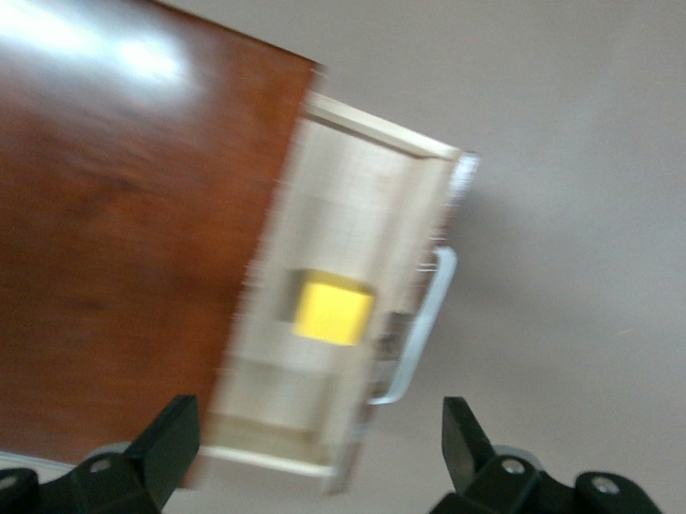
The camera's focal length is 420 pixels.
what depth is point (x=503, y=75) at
~19.4 inches.
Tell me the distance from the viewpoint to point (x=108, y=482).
~4.1 inches.
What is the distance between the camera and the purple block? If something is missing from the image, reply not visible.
not visible
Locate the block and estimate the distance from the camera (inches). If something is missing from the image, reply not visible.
(x=333, y=307), 14.0 inches
